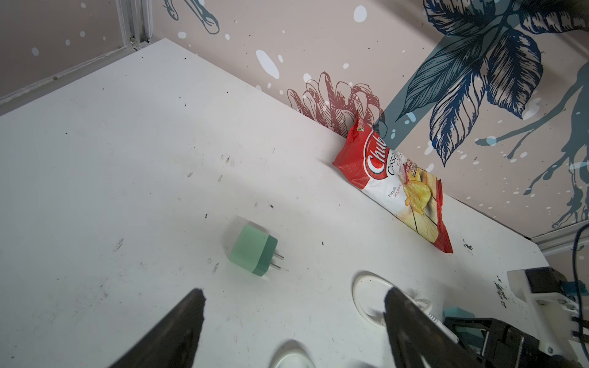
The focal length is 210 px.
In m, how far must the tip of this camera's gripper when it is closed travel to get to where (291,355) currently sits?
0.173

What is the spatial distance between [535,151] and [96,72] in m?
0.883

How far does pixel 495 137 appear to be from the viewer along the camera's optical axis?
1.556ft

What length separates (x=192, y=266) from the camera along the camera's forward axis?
0.750 ft

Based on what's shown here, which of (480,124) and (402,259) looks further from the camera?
(480,124)

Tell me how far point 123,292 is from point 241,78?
0.433 metres

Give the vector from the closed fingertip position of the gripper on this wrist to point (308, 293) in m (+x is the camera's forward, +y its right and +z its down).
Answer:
(0.169, 0.020, 0.085)

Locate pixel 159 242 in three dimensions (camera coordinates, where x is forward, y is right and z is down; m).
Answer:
(0.228, -0.148, 0.065)

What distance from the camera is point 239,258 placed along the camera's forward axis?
0.234 metres

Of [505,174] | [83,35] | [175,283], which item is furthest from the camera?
[505,174]

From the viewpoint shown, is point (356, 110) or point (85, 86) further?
point (356, 110)

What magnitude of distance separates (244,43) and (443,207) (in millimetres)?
588

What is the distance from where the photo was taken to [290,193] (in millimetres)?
341

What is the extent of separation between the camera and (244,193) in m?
0.307

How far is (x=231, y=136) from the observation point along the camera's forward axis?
1.176 feet

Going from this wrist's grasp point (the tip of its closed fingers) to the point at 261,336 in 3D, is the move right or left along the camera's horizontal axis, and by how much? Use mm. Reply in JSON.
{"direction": "left", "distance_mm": 33}

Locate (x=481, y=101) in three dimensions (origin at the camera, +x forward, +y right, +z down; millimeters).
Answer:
(432, 394, -152)

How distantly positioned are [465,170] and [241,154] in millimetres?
576

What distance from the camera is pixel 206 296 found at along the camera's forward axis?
21.9 cm

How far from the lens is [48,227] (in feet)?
0.650

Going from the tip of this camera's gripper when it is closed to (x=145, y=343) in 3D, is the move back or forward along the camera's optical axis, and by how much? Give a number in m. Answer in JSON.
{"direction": "back", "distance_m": 0.029}

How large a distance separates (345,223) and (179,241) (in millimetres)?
249

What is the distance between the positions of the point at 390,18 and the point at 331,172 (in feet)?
0.911

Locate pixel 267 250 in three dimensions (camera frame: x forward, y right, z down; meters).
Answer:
(0.246, -0.031, 0.079)

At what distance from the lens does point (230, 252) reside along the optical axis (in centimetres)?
25.2

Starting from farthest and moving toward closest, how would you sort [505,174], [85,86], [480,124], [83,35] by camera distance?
[505,174], [480,124], [83,35], [85,86]

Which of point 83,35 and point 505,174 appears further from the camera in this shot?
point 505,174
